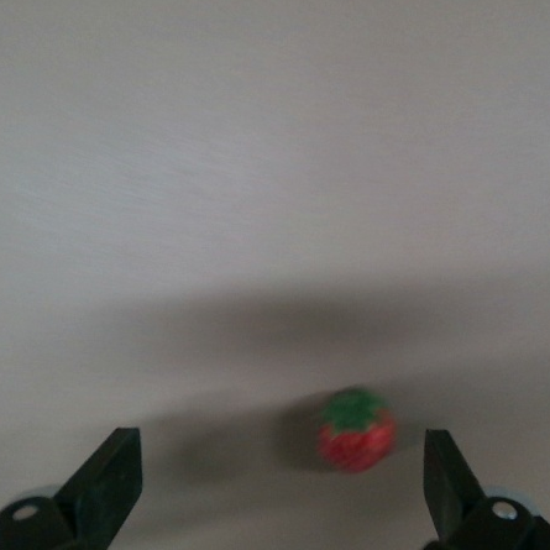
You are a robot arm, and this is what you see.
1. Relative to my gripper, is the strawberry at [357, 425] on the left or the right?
Looks like right.
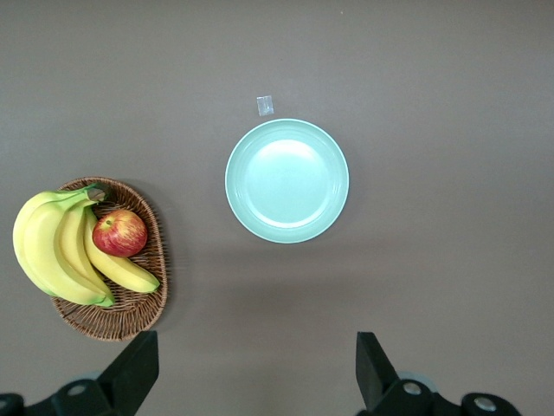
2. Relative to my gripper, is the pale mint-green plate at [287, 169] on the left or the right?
Looks like right.
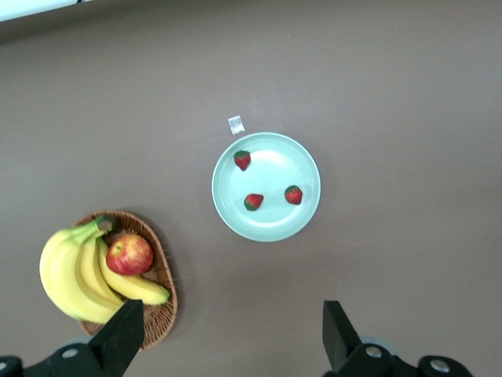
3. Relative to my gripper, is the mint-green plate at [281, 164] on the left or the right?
Looks like right.
